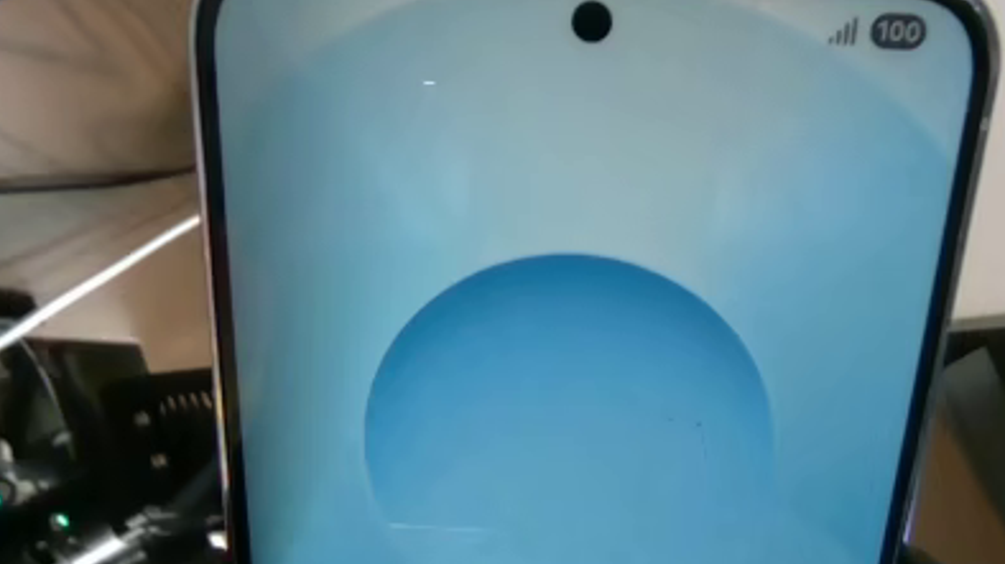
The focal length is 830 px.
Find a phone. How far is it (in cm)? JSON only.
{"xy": [593, 169], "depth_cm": 8.5}
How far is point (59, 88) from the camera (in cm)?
37.9
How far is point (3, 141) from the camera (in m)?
0.401
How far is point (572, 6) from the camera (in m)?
0.080
